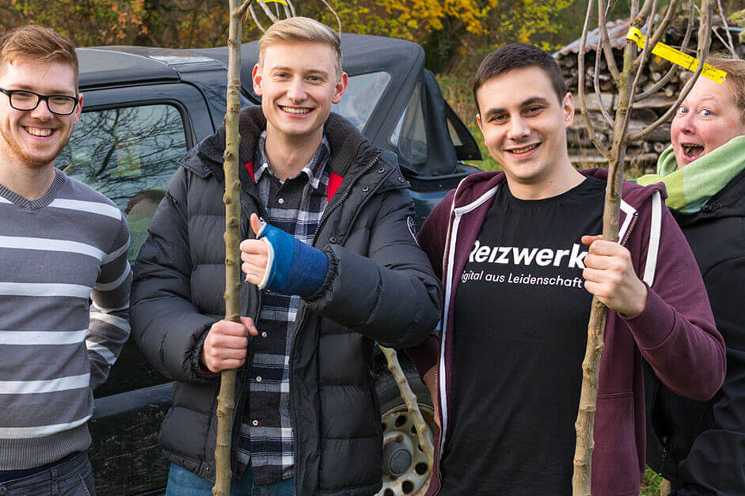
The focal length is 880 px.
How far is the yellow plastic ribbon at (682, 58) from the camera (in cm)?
201.2
